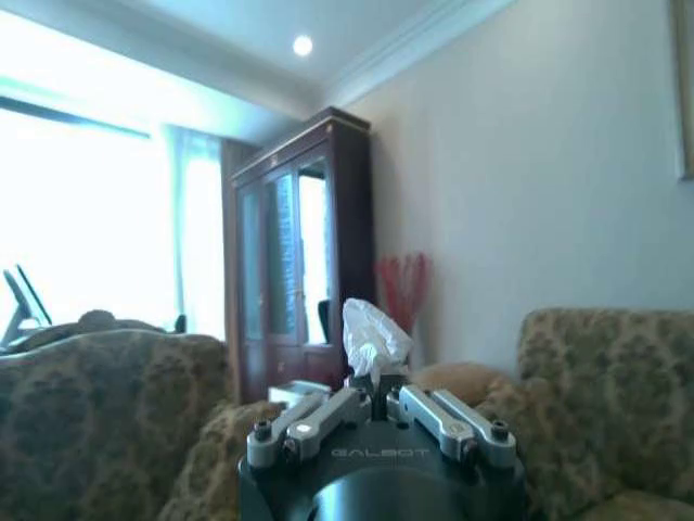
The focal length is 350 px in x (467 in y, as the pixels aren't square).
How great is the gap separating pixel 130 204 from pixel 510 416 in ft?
11.321

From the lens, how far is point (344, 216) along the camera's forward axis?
104.35 inches

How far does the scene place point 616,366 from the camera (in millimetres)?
1478

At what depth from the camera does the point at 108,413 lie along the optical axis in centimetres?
134.8

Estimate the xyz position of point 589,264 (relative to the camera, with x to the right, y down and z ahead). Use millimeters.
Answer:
(1248, -2, 1833)

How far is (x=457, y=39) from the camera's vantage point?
2396 mm

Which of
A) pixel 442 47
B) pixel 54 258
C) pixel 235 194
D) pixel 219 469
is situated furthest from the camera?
pixel 235 194

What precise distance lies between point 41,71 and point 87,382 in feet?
6.910

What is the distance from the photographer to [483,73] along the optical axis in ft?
7.410

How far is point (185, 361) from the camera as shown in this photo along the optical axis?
158.2 centimetres

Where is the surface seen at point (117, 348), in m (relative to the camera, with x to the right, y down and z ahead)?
(-0.952, 0.257, 1.427)

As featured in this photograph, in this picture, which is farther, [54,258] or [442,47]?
[54,258]

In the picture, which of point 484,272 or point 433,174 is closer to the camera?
point 484,272

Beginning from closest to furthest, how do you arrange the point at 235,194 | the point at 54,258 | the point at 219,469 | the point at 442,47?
the point at 219,469 < the point at 442,47 < the point at 54,258 < the point at 235,194

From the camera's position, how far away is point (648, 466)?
1352 mm

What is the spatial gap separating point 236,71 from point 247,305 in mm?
1655

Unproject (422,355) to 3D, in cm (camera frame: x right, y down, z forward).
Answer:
(51.4, 48.7, 253.3)

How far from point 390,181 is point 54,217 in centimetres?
282.0

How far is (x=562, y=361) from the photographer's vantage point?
63.68 inches

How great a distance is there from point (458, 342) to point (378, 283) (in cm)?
75.9

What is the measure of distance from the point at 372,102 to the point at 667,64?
6.114ft

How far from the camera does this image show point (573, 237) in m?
1.888

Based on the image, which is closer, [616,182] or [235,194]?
[616,182]
